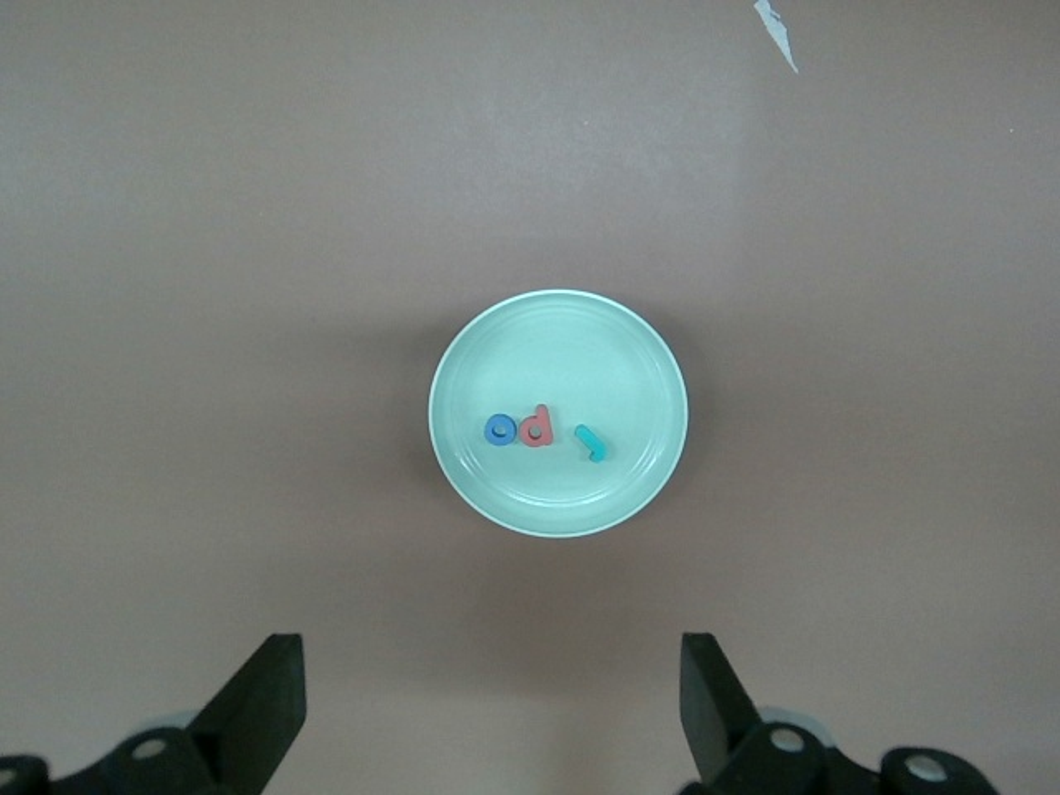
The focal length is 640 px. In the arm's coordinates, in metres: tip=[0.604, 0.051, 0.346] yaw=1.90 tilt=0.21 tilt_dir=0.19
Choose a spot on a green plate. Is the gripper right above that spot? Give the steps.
Green plate: at (568, 351)
Going straight down, the gripper lands at: (534, 351)
Offset right in the image: about 0.027 m
Offset up in the image: about -0.001 m
Image right, in the arm's axes = (cos(yaw), sin(yaw)) = (cos(1.90), sin(1.90)) = (-0.323, 0.946)
Image up, in the arm's axes = (-sin(yaw), cos(yaw)) = (-0.946, -0.323)
Move = offset right * image right + offset up * image up = 0.027 * (-0.323, 0.946) + (-0.001) * (-0.946, -0.323) = (-0.008, 0.026) m
New position = tip + move = (0.604, 0.051) + (-0.008, 0.026) = (0.596, 0.077) m
Length of the move = sqrt((-0.008)^2 + 0.026^2) = 0.027 m
Lined up (within 0.02 m)? 0.027 >= 0.02, so no
